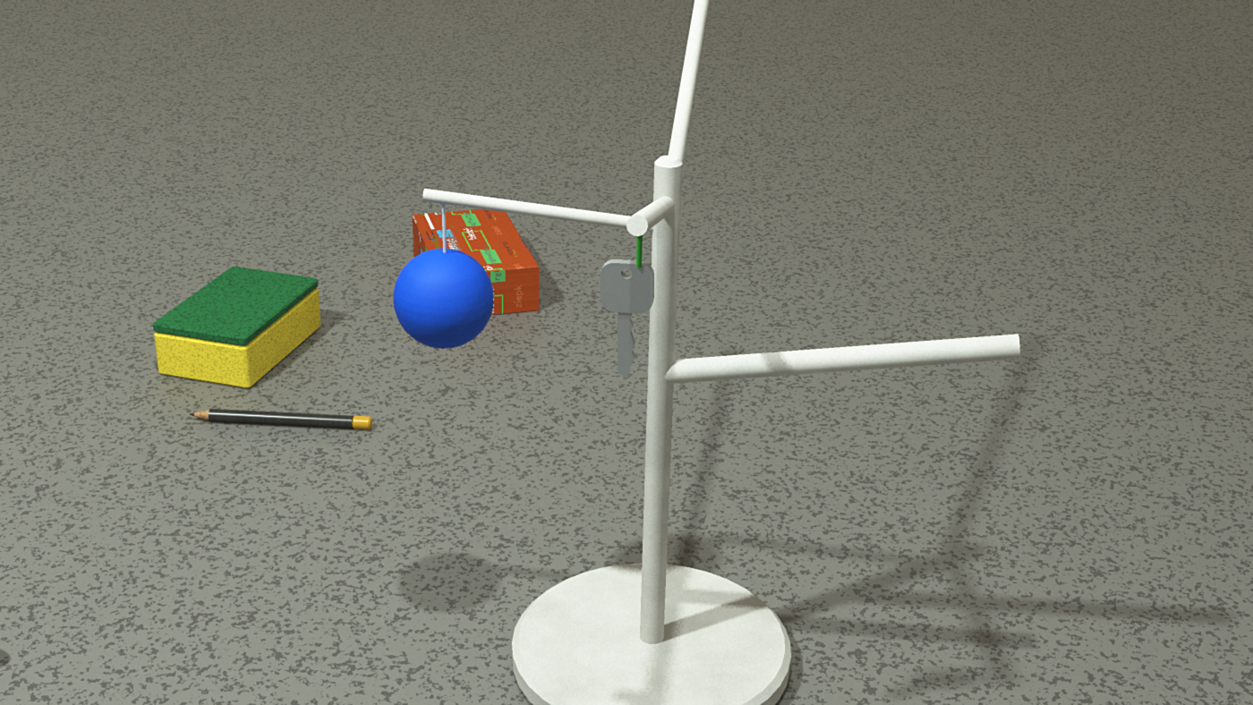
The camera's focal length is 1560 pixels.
excess range of the point at (1068, 644) relative to the key located at (626, 301) - 19.2 cm
farther from camera (the ball located at (443, 298) vs the pen located at (285, 419)) - the pen
depth of the point at (729, 614) - 74.5 cm
viewer distance to the sponge located at (237, 327) - 97.2 cm
camera-nearest of the point at (991, 338) and the point at (525, 302) - the point at (991, 338)
closest to lens, the point at (166, 334) or the point at (167, 95) - the point at (166, 334)
true distance the sponge located at (237, 327) to the pen located at (285, 419) - 8.1 cm
